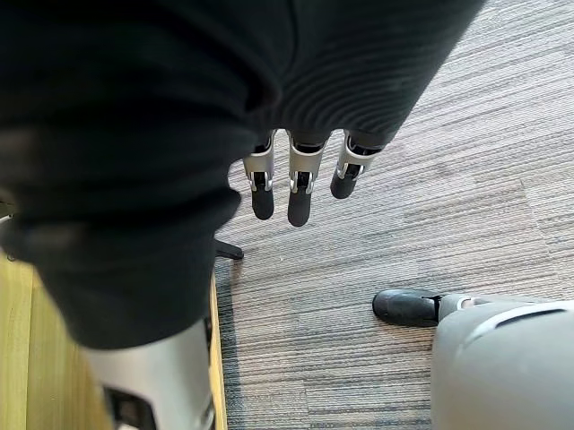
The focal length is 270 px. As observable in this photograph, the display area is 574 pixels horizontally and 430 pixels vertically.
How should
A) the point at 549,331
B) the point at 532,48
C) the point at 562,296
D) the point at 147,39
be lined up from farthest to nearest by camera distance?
the point at 532,48 > the point at 562,296 > the point at 549,331 > the point at 147,39

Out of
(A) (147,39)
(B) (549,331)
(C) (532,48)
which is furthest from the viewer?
(C) (532,48)

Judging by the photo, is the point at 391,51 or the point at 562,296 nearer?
the point at 391,51

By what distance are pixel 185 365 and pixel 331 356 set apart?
0.542m

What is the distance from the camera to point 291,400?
0.546m

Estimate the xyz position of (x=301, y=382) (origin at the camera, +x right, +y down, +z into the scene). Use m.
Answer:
(0.043, 0.315, 0.546)

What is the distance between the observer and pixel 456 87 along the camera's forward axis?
21.92 inches

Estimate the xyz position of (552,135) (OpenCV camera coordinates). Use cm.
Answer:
(49.9, -16.8, 48.8)

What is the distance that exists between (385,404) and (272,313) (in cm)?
26.7

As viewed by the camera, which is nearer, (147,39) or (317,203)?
(147,39)

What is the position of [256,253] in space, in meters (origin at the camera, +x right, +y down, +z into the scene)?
(-0.057, 0.062, 0.634)

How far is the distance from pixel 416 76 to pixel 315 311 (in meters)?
0.548

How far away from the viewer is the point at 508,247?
1.575ft

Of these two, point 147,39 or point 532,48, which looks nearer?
point 147,39

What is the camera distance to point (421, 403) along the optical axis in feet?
1.562

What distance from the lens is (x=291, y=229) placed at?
615 millimetres

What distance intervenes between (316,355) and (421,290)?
241 millimetres

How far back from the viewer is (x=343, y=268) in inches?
22.10

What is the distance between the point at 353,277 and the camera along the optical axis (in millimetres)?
552

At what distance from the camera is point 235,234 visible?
2.171ft

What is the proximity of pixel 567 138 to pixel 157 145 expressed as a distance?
0.710 meters

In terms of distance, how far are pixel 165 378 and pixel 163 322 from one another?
0.013 m

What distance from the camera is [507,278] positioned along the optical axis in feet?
1.549
